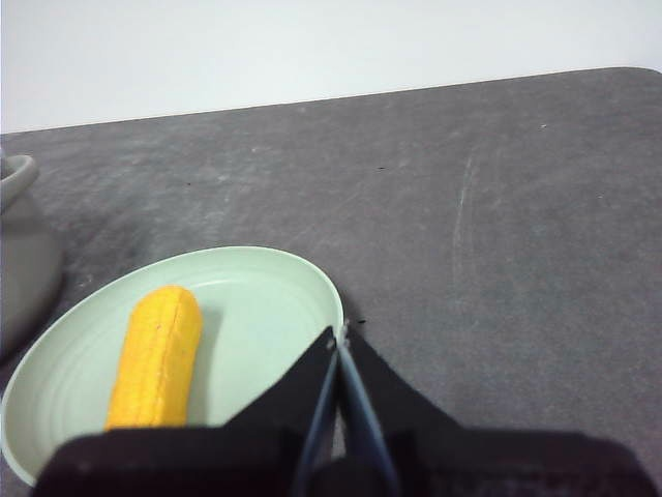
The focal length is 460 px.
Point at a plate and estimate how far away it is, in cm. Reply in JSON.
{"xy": [267, 302], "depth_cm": 33.3}
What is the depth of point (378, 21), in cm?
69.4
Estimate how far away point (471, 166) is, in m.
0.488
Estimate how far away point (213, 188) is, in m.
0.532
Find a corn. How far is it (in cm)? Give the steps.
Location: (155, 372)
Edge pixels: (121, 354), (193, 366)
Span in pixels = sqrt((193 - 121)^2 + (366 - 354)^2) = 73 px
True span: about 4.0 cm
Depth = focal length * true span / span in pixels = 460 * 4.0 / 73 = 25.2 cm
